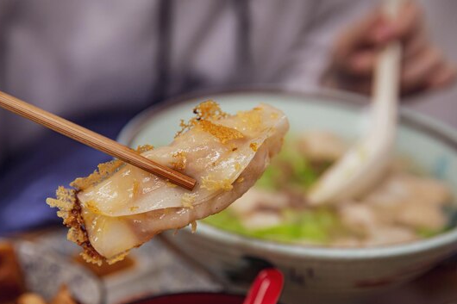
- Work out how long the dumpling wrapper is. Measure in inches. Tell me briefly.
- Physically, the dumpling wrapper is about 3.5 inches in length.
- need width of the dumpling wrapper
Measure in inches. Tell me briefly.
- In reality, the dumpling wrapper is 1.2 inches wide.
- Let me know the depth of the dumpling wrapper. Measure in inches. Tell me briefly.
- The range from the camera to the dumpling wrapper is 12.0 inches.
